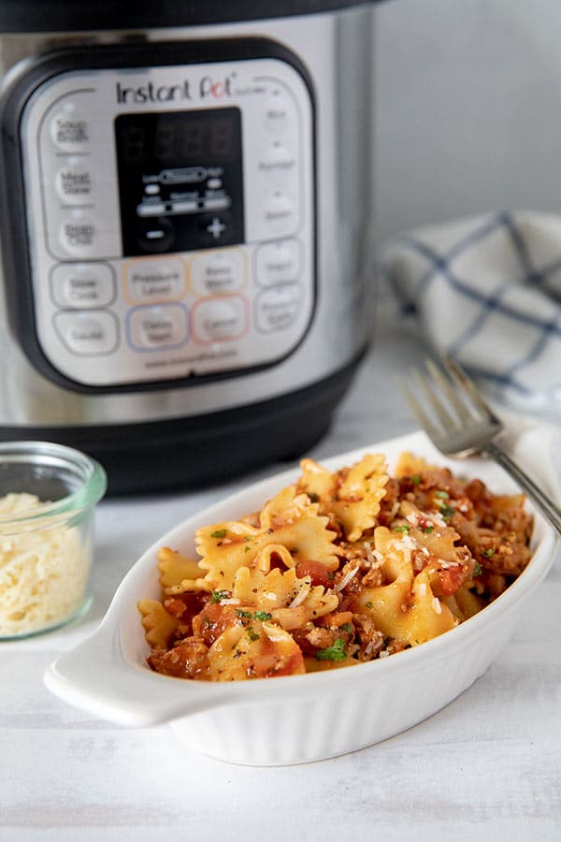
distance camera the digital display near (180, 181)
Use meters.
0.717 meters
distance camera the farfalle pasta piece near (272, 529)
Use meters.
0.640 meters
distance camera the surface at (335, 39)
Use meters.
0.740 meters
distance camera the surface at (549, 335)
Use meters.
0.929 meters
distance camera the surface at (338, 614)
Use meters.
0.600 meters
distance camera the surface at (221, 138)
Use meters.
0.715 meters
